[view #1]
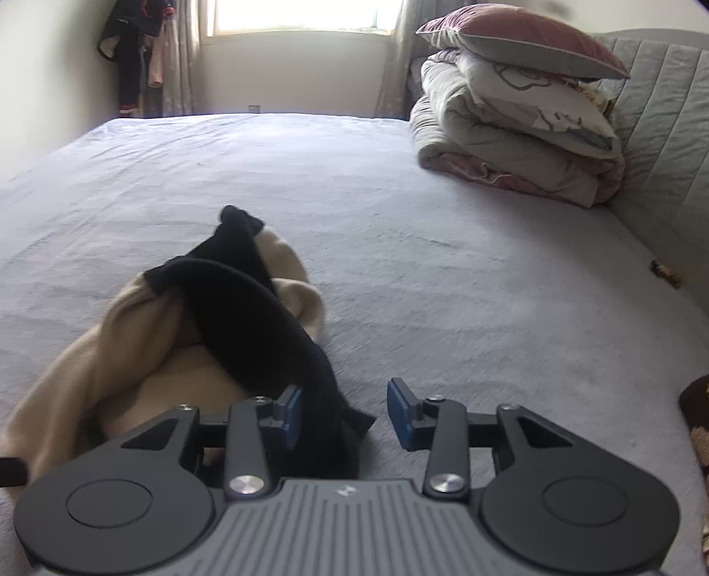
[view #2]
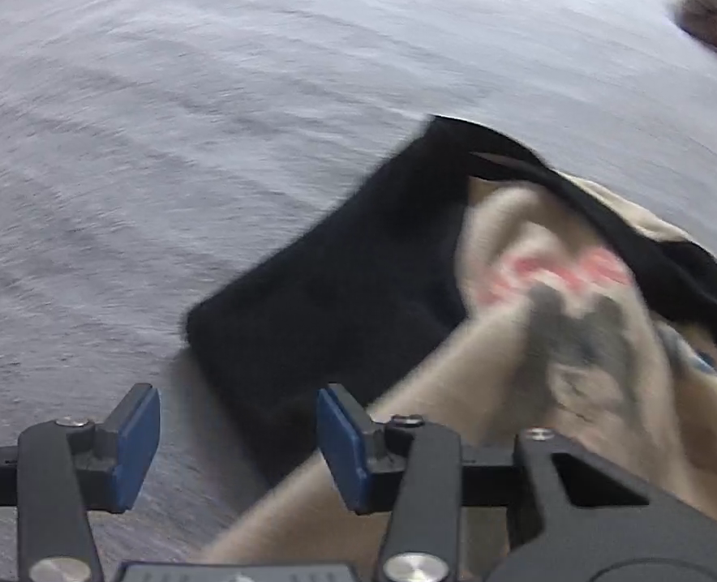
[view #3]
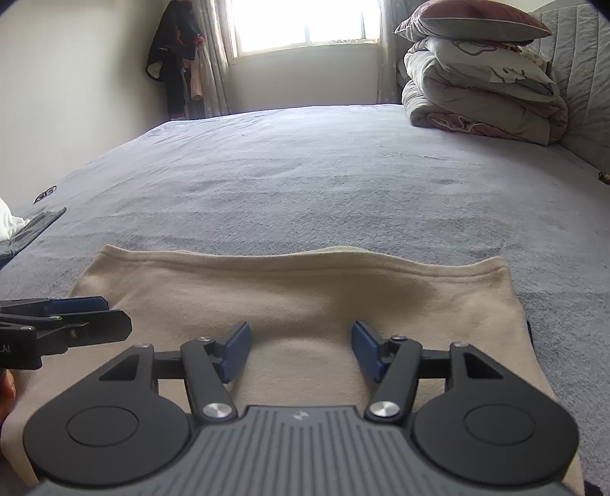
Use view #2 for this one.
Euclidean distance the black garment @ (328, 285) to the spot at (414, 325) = 4.2 centimeters
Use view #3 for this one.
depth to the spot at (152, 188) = 44.7 centimeters
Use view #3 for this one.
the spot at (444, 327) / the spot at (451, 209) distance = 18.5 centimeters
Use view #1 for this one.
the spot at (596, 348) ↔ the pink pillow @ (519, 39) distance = 57.4 centimeters
